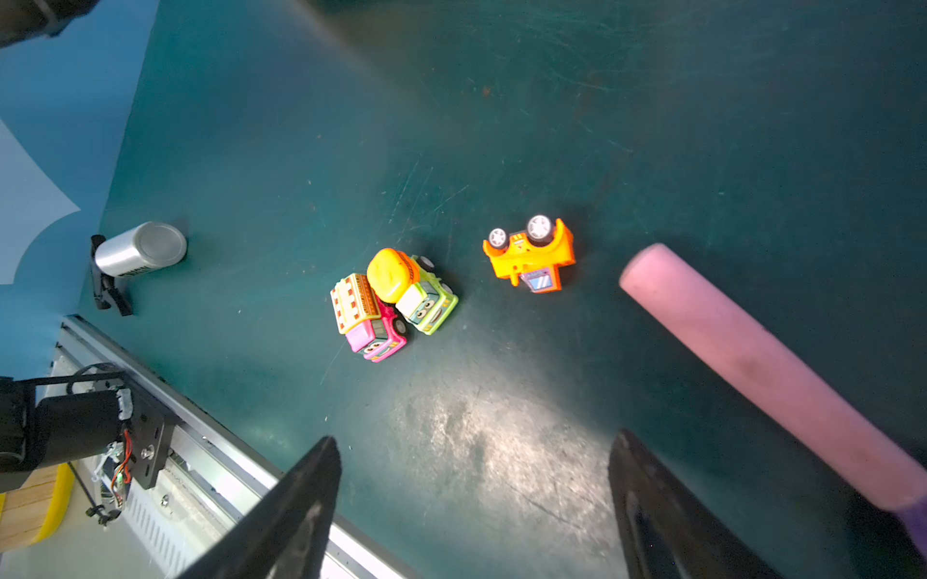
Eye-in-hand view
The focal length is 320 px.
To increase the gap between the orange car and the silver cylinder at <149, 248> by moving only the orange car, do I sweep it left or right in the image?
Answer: right
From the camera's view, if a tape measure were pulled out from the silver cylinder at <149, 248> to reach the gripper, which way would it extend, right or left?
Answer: right
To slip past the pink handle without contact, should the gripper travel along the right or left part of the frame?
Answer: left
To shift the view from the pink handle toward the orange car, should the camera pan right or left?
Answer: left
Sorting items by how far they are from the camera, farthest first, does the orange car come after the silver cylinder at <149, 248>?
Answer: yes
